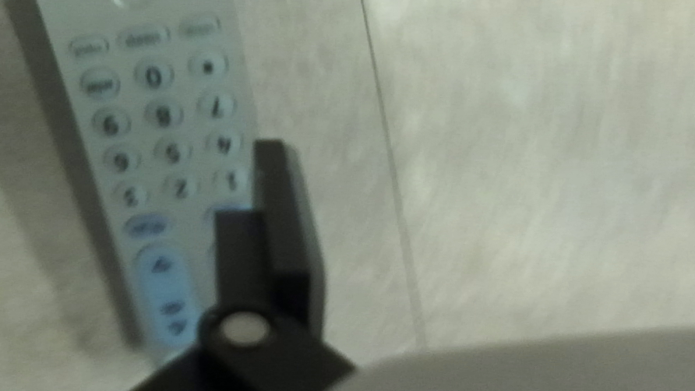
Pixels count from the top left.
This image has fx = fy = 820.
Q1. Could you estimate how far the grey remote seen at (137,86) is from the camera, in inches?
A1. It's about 8.4 inches away.

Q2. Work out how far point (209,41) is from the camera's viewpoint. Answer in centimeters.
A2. Close to 21.1 centimeters.

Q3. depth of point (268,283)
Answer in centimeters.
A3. About 11.7 centimeters.

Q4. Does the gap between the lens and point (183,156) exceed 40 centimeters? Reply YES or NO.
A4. NO

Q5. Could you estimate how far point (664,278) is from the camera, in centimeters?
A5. About 31.0 centimeters from the camera.

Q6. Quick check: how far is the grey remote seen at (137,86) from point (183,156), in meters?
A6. My estimate is 0.025 meters.

